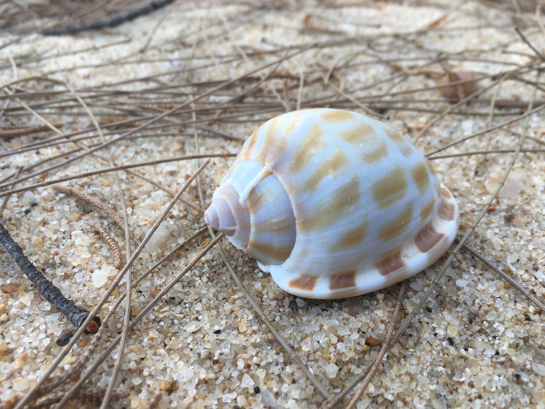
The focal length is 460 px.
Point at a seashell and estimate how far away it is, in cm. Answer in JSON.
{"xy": [333, 204], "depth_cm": 10.2}
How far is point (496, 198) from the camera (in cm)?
14.3
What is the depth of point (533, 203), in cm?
14.0
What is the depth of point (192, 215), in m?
0.135
